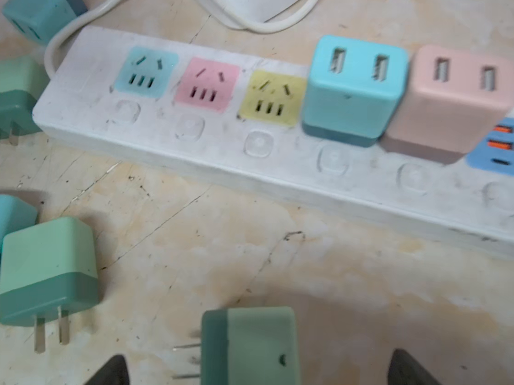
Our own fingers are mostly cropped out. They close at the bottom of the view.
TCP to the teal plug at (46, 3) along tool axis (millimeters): 212
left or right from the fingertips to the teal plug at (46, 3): left
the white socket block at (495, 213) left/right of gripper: right
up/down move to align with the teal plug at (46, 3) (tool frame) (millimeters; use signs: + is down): -106
